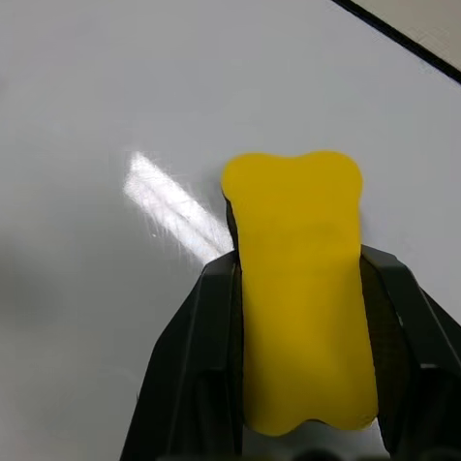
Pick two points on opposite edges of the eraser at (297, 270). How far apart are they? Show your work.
Real span ≈ 6.1 cm
Endpoints: (289, 157), (309, 420)
Apparent span = sqrt((309 - 289)^2 + (420 - 157)^2) = 264 px
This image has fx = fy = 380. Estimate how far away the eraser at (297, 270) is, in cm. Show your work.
Depth = focal length * real span / apparent span = 380 * 6.1 / 264 = 8.8 cm
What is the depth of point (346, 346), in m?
0.083
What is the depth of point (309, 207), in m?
0.094
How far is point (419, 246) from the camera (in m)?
0.130
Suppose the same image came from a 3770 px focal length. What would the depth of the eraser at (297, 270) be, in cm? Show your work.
Depth = focal length * real span / apparent span = 3770 * 6.1 / 264 = 87.1 cm
